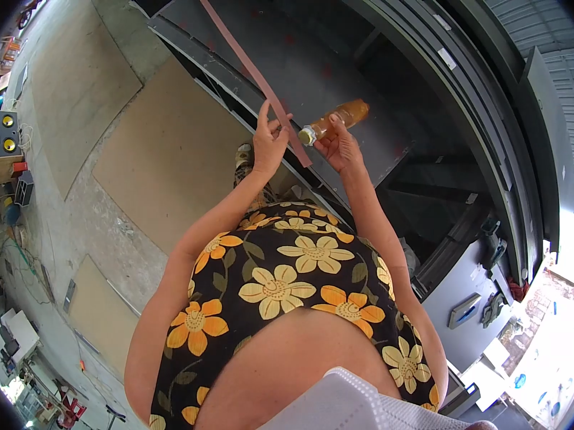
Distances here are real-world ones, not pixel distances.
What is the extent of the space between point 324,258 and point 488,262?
66.7 centimetres

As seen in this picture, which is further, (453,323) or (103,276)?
(103,276)

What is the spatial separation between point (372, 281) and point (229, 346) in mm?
170

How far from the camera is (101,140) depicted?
3.221 feet

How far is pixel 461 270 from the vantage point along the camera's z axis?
52.6 cm

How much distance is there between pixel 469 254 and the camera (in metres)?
0.517

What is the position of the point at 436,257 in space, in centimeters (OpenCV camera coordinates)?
(47.7, 13.6, 58.1)

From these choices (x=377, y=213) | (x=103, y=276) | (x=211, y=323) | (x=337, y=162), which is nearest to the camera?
(x=211, y=323)

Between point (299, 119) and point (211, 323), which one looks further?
point (299, 119)

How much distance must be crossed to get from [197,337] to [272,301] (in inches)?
3.20

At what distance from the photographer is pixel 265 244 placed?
263mm

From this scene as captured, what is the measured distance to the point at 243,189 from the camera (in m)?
0.395

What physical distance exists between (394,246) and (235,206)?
30.2 cm

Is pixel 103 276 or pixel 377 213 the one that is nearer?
pixel 377 213

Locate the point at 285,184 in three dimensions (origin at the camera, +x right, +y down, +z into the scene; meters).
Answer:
(-0.011, -0.171, 1.248)

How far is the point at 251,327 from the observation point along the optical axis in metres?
0.180

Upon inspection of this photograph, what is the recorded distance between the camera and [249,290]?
21.0 centimetres

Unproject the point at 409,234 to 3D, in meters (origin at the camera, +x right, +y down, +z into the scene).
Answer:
(0.876, 0.140, 1.418)

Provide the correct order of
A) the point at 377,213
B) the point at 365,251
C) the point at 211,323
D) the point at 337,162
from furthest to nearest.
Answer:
the point at 337,162 > the point at 377,213 > the point at 365,251 > the point at 211,323

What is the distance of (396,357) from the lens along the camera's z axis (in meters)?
0.167

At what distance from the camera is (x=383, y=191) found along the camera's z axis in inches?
56.80

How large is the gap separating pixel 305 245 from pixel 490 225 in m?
0.613

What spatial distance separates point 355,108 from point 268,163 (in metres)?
0.229
